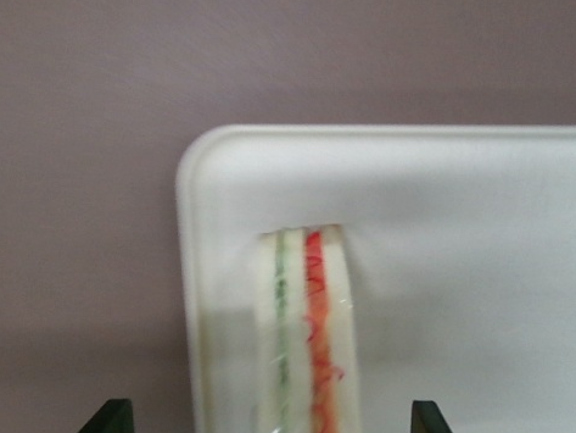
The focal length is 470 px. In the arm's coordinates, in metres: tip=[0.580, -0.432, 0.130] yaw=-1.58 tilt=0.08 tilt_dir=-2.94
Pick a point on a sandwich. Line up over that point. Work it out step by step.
Sandwich: pixel (311, 372)
Where the gripper would land: (284, 316)
Error right in the image ≈ 0.013 m
Error up in the image ≈ -0.021 m
Image right, in the arm's axes = (cos(yaw), sin(yaw)) = (cos(-1.58), sin(-1.58)) = (-0.009, -1.000)
Image up, in the arm's axes = (-sin(yaw), cos(yaw)) = (1.000, -0.009)
Move = error right · image right + error up · image up = 0.013 · (-0.009, -1.000) + (-0.021) · (1.000, -0.009) = (-0.021, -0.013) m
New position = tip + move = (0.580, -0.432) + (-0.021, -0.013) = (0.559, -0.445) m
Length of the move = √((-0.021)² + (-0.013)²) = 0.025 m
Already lined up (within 0.02 m)? 0.025 ≥ 0.02, so no
